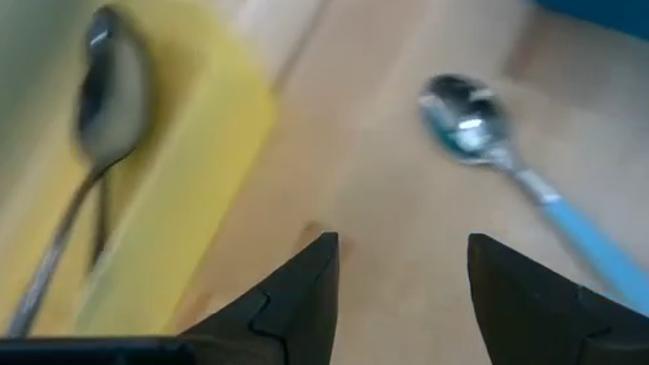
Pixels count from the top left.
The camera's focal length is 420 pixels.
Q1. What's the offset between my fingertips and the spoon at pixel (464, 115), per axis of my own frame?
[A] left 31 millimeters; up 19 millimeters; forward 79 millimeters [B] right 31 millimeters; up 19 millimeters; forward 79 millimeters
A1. [B]

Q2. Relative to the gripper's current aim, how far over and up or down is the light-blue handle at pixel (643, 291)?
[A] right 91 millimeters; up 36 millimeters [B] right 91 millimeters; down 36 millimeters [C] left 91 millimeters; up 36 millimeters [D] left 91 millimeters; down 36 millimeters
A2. [B]

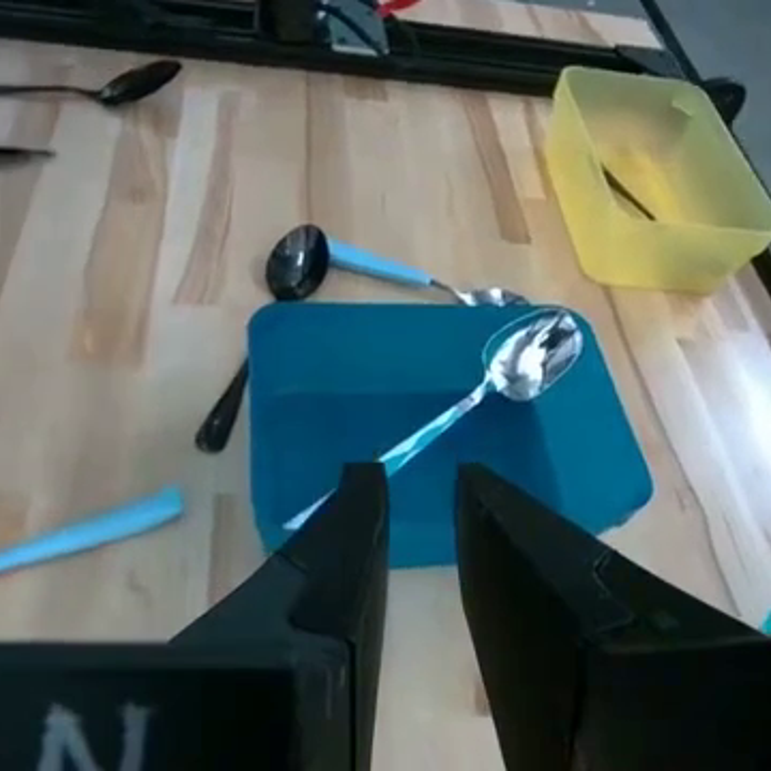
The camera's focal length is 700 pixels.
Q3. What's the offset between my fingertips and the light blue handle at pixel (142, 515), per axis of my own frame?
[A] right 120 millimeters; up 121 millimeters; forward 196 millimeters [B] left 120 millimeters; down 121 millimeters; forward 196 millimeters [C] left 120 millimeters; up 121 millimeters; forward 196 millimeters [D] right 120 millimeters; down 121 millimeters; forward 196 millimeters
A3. [B]

